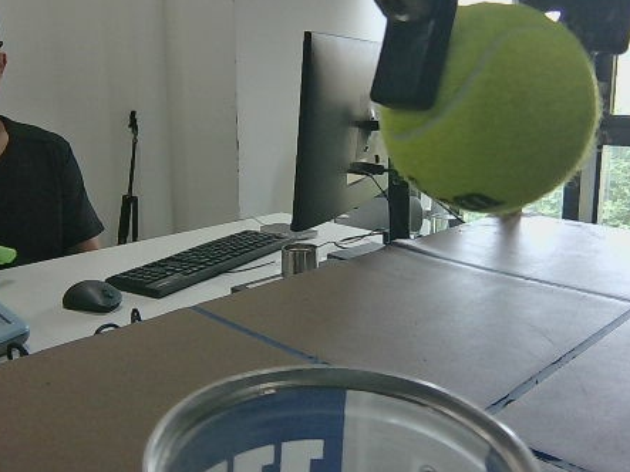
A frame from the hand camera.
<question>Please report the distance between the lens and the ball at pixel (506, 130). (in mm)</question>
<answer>~207 millimetres</answer>
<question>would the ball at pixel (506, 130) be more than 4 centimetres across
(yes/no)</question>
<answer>Yes</answer>
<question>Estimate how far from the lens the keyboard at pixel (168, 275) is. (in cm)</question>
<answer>~124 centimetres</answer>
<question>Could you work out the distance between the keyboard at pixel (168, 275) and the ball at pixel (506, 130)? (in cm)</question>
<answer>~109 centimetres</answer>
